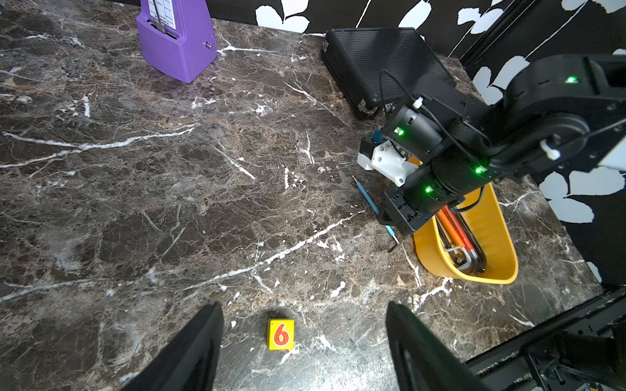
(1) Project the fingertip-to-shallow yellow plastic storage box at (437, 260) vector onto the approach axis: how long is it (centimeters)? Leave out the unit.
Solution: 19.6
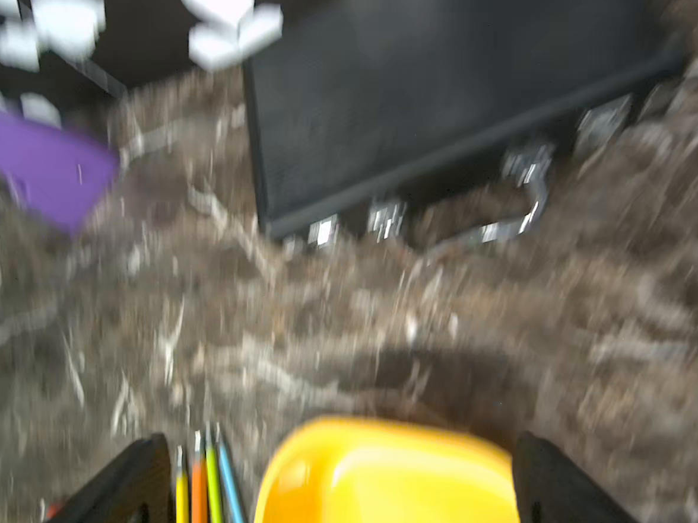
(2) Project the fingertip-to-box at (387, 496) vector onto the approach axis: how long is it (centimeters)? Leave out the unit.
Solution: 9.7
